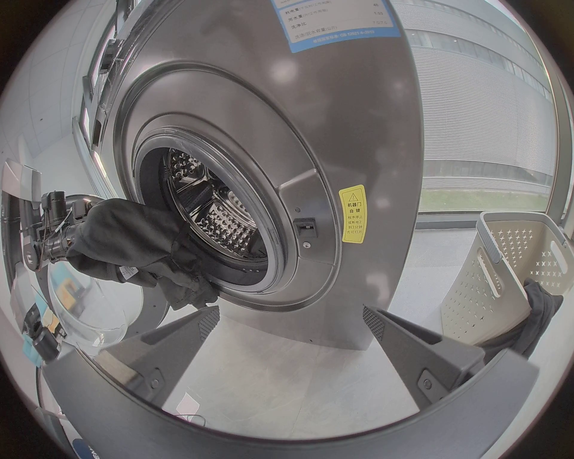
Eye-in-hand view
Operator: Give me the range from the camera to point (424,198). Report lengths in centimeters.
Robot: 62.6 centimeters
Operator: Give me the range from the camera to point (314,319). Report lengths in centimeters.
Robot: 28.1 centimeters
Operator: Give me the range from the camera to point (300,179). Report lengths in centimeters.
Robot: 12.4 centimeters
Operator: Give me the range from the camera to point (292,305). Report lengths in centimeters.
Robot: 28.3 centimeters
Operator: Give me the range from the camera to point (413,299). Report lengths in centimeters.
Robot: 43.3 centimeters
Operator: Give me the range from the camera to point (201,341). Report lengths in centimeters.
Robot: 7.1 centimeters
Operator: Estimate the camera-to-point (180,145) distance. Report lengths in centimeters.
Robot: 13.4 centimeters
